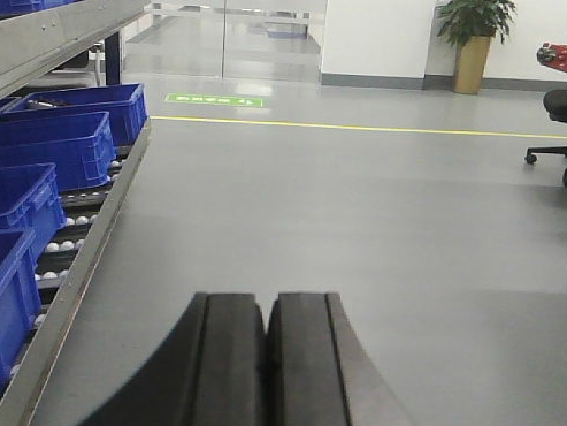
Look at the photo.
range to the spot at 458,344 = 172 cm.
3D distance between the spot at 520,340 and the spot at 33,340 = 139 cm.
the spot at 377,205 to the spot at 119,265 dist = 123 cm.
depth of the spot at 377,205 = 263 cm.
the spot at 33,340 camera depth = 99 cm.
